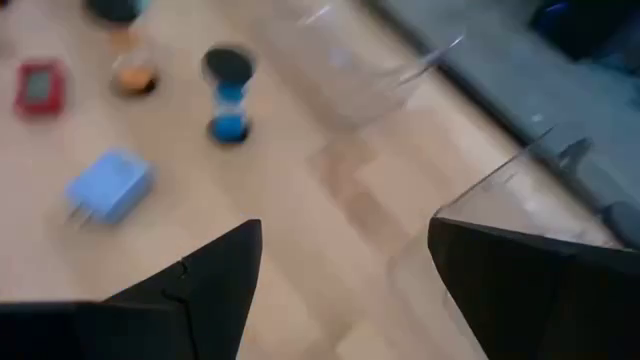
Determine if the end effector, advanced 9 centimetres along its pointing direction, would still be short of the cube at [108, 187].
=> yep
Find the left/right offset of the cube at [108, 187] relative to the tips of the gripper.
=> 19.5 centimetres to the left
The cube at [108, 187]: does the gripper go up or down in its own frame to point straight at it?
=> down
